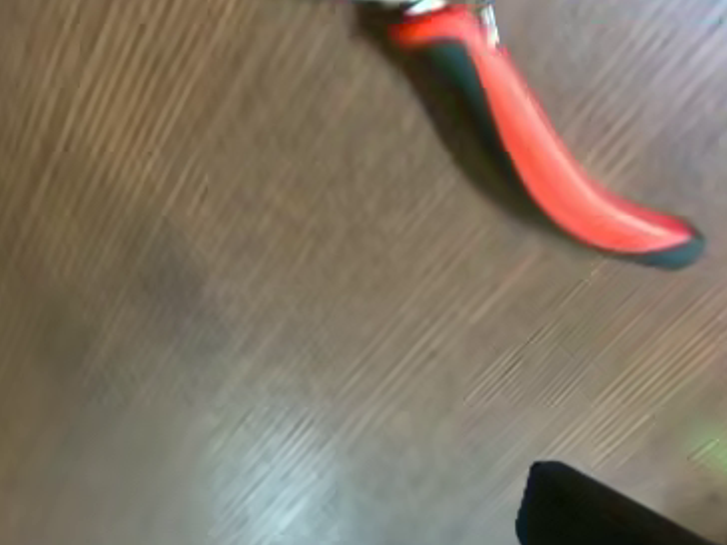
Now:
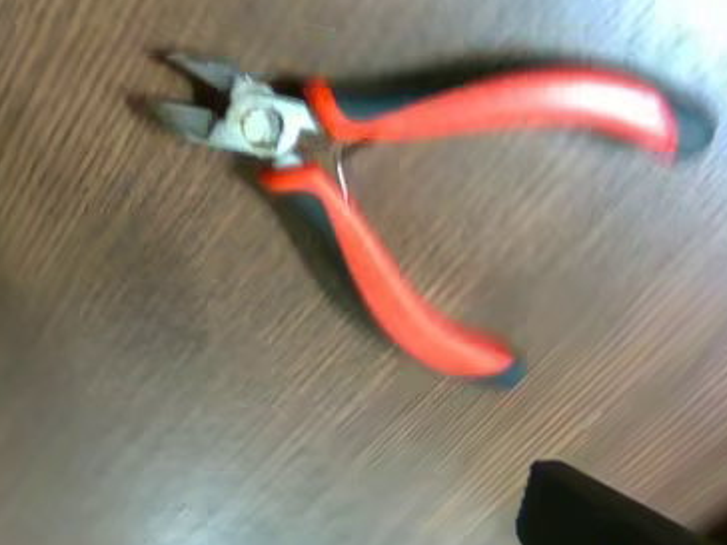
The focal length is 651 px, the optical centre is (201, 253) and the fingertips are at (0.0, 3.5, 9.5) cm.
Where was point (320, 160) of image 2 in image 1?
[465, 0]
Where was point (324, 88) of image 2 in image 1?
out of view
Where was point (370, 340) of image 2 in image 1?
[514, 222]
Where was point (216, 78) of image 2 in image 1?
out of view
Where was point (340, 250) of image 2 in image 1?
[486, 108]
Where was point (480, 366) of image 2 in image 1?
[647, 242]
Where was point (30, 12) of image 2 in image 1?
out of view
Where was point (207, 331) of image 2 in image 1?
[329, 223]
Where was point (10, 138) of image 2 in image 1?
[109, 11]
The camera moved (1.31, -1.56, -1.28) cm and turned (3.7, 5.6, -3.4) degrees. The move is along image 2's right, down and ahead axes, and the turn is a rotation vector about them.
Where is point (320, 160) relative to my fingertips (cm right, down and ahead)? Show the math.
In image 1: (465, 0)
Lens distortion: small
Without the rotation = (465, 0) rotated by (-3.7, -5.6, 3.4) degrees = (401, 68)
Disparity in y = 68 - 160 = -92 px
Pixels from centre = 68 - 253 = -185 px
Depth = (focal length * move down - pixels from centre * move ahead) / disparity = (651 * (-1.56) - (-185) * (-1.28)) / (-92) = (-1015.56 - 236.8) / (-92) = -1252.36 / (-92) = 13.6 cm
Right of the camera = (x - centre x) * depth / focal length = (320 - 201) * 13.6 / 651 = 2.5 cm
Down from the camera = (y - centre y) * depth / focal length = (160 - 253) * 13.6 / 651 = -1.9 cm
From the fingertips = (right, down, depth) - fingertips = (2.5, -1.9, 13.6) - (0.0, 3.5, 9.5) = (2.5, -5.4, 4.1) cm
Between the fingers? no
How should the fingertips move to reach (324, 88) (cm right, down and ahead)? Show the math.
In image 1: out of view, so can't triangulate
Estimated depth ≈ 12.5 cm
Right of the camera = (x - centre x) * depth / focal length = (324 - 201) * 12.5 / 651 = 2.4 cm
Down from the camera = (y - centre y) * depth / focal length = (88 - 253) * 12.5 / 651 = -3.2 cm
From the fingertips = (right, down, depth) - fingertips = (2.4, -3.2, 12.5) - (0.0, 3.5, 9.5) = (2.4, -6.7, 3.0) cm
Between the fingers? no
